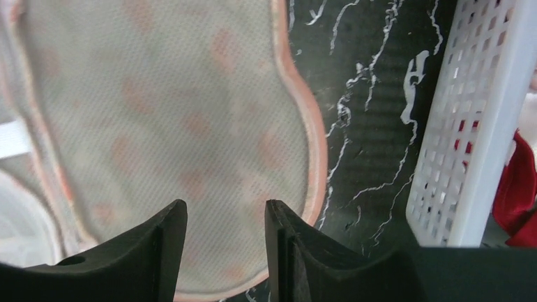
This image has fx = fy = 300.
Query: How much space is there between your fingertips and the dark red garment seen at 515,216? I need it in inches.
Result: approximately 7.1 in
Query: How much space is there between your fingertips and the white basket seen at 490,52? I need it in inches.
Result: approximately 5.9 in
